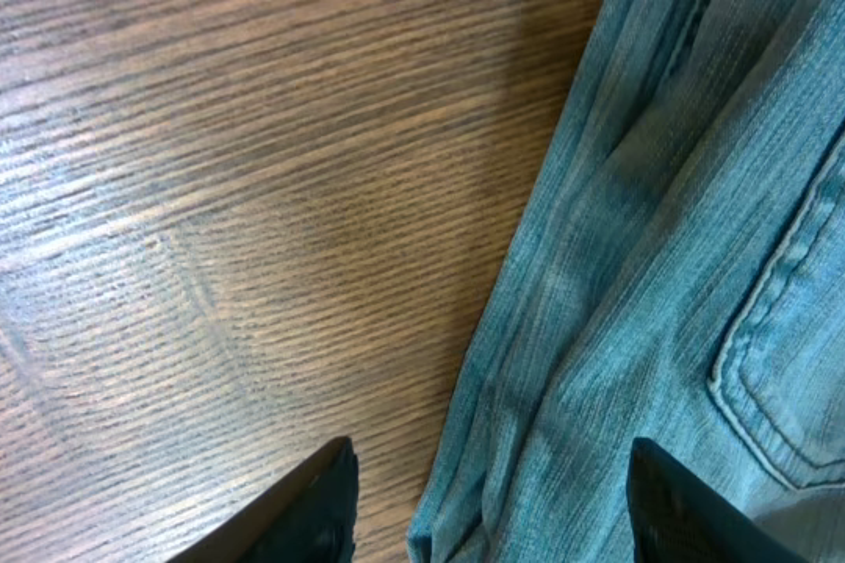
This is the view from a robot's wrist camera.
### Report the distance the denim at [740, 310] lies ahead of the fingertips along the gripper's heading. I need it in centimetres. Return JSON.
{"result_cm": 4.1}

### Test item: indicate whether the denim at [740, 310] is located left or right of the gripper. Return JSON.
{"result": "right"}

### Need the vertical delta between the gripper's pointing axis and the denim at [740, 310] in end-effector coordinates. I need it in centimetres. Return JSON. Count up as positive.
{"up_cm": 1.0}

